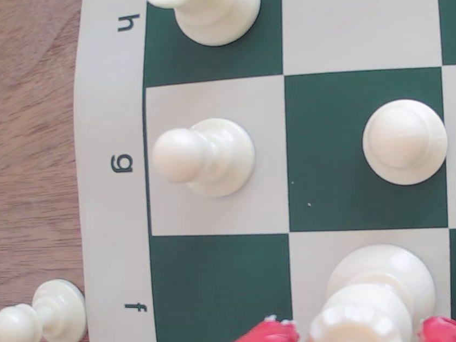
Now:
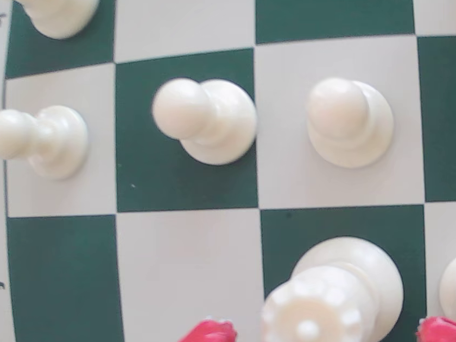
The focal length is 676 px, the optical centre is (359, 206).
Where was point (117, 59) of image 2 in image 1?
[286, 71]
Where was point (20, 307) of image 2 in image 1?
[166, 329]
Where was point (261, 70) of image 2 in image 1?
[449, 90]
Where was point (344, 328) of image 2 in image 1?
moved
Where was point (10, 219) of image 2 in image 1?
[154, 237]
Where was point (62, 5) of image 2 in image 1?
[224, 13]
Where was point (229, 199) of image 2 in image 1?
[418, 219]
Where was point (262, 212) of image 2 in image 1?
[451, 232]
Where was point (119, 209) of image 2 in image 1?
[292, 228]
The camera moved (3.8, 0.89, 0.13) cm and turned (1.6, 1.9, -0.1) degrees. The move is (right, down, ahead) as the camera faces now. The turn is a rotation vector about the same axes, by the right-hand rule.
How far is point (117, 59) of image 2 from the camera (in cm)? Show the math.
Match in image 1: (286, 71)
Lens distortion: too large to triangulate
Depth ≈ 15.4 cm
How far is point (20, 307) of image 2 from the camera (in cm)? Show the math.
Match in image 1: (166, 329)
Lens distortion: too large to triangulate
Depth ≈ 15.9 cm
